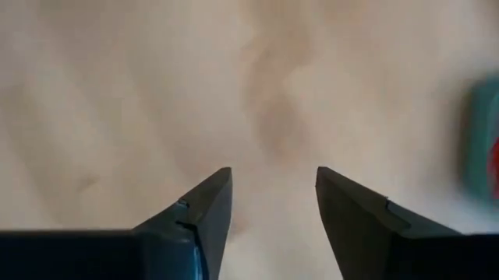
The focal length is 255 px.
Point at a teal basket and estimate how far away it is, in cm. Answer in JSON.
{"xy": [483, 133], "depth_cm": 23.5}
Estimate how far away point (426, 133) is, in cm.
26.1
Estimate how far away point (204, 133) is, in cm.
26.3
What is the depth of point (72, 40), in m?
0.26
